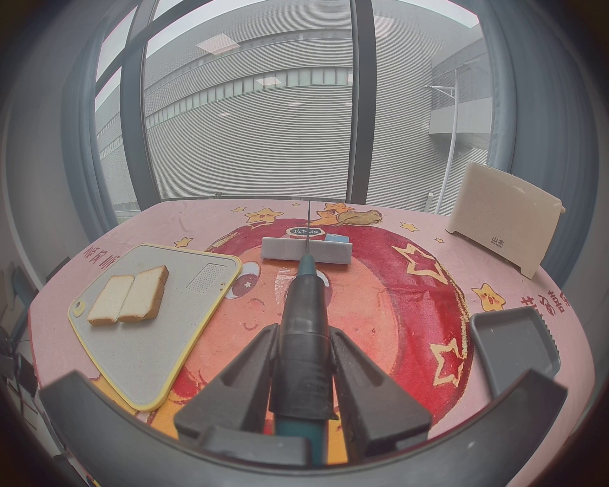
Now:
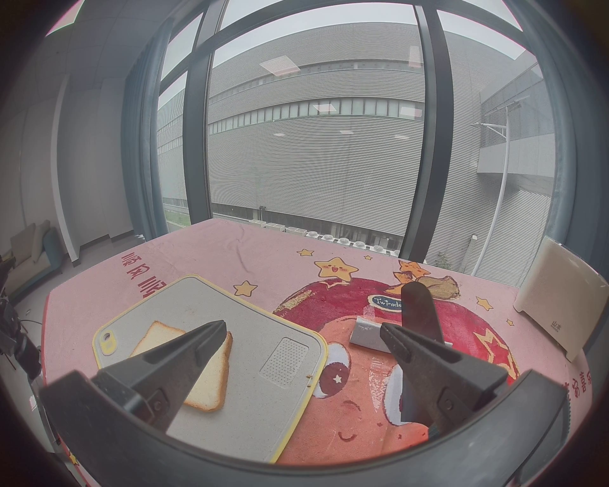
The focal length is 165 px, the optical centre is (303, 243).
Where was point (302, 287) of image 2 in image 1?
[230, 231]
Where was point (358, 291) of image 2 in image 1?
[279, 227]
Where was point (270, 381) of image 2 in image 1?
[193, 292]
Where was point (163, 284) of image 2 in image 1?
[118, 257]
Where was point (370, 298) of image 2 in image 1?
[288, 230]
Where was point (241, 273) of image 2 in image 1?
[181, 233]
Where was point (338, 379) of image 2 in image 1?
[247, 285]
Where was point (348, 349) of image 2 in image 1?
[261, 264]
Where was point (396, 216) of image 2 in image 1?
[335, 173]
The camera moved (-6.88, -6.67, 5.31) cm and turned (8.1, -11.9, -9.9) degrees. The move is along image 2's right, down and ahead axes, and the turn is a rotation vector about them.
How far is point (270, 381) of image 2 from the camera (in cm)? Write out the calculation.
In image 1: (193, 292)
Lens distortion: too large to triangulate
Depth by eye ≈ 12.3 cm
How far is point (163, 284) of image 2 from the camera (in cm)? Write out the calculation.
In image 1: (118, 257)
Lens distortion: too large to triangulate
Depth by eye ≈ 22.8 cm
